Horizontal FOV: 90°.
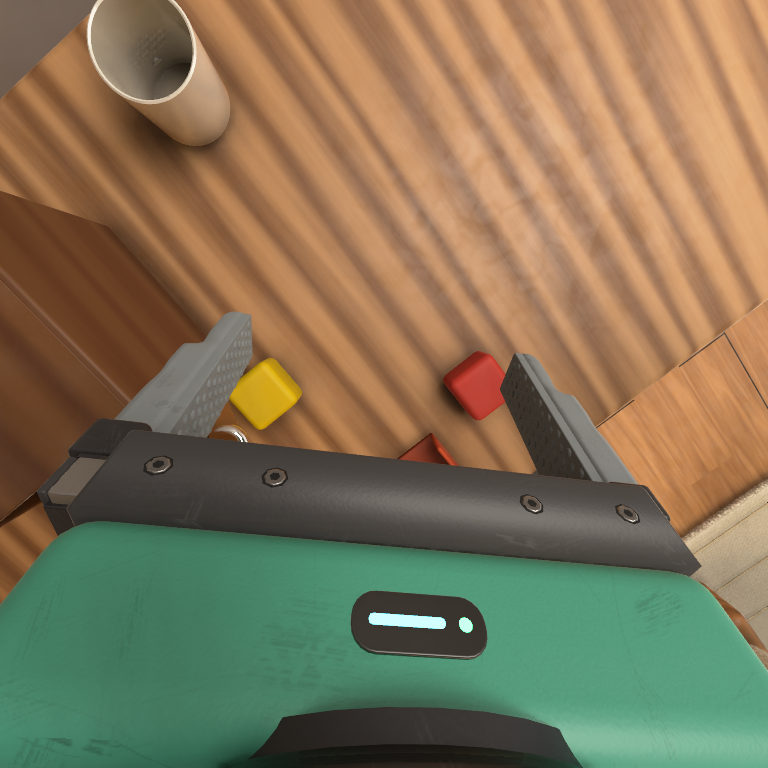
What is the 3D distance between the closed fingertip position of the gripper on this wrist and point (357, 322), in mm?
299

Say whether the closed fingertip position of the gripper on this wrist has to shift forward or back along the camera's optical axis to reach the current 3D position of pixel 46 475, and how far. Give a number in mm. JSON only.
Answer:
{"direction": "forward", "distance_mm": 102}

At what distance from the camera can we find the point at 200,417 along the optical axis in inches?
4.43

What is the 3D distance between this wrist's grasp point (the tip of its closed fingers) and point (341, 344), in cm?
30.1

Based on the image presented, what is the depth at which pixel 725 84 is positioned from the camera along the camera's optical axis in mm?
427

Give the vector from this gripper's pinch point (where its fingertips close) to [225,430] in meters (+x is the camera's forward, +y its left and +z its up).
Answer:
(0.139, 0.126, -0.050)

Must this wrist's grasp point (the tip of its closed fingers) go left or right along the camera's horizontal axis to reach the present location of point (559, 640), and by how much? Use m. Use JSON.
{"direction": "right", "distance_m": 0.025}

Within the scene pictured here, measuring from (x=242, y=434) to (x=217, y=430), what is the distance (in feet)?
0.064

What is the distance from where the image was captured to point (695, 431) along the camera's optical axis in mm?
1321

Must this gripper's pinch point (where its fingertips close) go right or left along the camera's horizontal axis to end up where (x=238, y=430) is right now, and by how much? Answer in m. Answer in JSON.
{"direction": "left", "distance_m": 0.117}

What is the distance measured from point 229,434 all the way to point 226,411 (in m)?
0.060

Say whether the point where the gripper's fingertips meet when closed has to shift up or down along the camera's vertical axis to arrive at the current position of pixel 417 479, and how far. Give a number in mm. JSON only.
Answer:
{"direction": "down", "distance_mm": 32}

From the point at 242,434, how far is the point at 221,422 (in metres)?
0.045

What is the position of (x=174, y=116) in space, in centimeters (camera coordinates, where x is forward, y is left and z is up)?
(34.1, 18.9, 24.1)

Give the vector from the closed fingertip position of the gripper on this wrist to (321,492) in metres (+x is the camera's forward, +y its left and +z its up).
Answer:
(-0.095, 0.011, -0.033)

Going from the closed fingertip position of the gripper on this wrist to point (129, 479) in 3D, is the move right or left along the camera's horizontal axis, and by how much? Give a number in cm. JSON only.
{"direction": "left", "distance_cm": 4.4}

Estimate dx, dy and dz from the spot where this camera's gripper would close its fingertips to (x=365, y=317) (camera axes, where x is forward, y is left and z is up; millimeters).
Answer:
(290, 22, 67)

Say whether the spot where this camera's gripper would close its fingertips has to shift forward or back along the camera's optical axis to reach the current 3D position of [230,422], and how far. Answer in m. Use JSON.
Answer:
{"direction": "forward", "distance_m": 0.192}

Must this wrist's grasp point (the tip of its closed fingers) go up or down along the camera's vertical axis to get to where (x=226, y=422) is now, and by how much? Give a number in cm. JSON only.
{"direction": "down", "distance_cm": 4.8}

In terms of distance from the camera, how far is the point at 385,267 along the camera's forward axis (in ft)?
1.459
